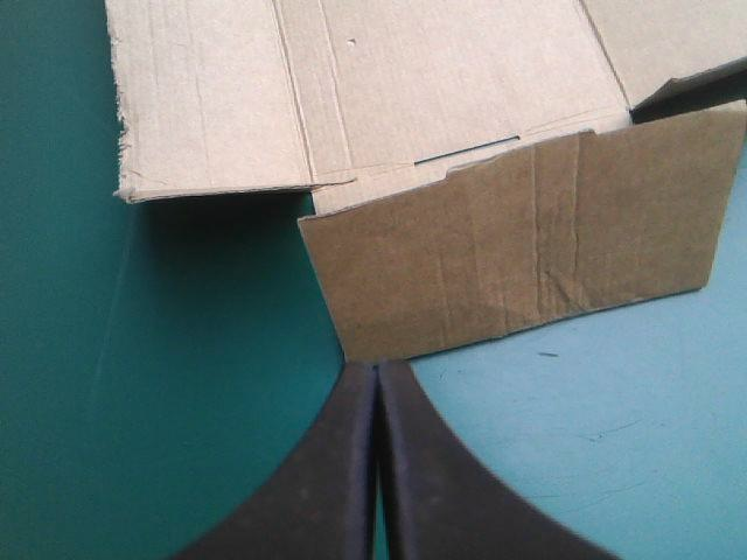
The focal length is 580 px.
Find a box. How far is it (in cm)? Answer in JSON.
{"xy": [348, 102], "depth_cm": 33.4}
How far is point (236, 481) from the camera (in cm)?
26.8
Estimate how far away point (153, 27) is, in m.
0.338
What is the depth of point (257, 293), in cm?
29.9
